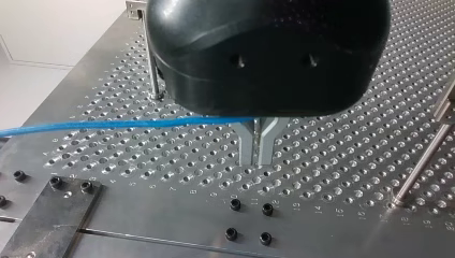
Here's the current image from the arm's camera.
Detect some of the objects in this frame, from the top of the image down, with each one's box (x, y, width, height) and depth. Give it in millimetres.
1. metal rod: [142, 11, 21, 89], 419 mm
2. metal rod: [393, 125, 60, 80], 313 mm
3. black bolt: [13, 170, 14, 12], 317 mm
4. black bolt: [49, 176, 13, 13], 311 mm
5. dark metal plate: [0, 178, 101, 80], 277 mm
6. black bolt: [80, 182, 12, 12], 304 mm
7. black bolt: [231, 199, 10, 12], 307 mm
8. black bolt: [262, 203, 12, 13], 306 mm
9. black bolt: [225, 228, 12, 13], 285 mm
10. black bolt: [260, 232, 11, 14], 283 mm

